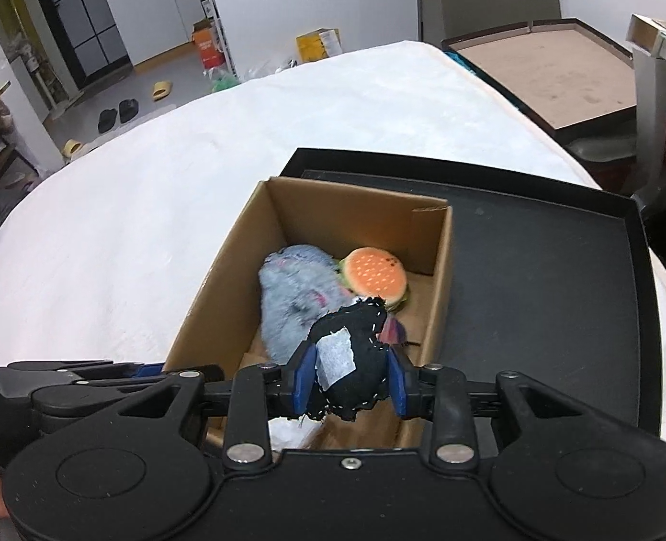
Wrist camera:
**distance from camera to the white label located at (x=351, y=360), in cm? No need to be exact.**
Around 13 cm.

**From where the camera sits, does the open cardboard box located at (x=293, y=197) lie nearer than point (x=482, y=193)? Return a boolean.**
True

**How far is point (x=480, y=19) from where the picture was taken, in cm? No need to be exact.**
60 cm from the camera.

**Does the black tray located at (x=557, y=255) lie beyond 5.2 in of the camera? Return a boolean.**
True

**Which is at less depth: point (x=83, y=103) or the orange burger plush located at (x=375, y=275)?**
It looks like the orange burger plush located at (x=375, y=275) is nearer.

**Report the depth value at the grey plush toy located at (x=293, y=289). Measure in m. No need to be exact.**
Roughly 0.24 m.

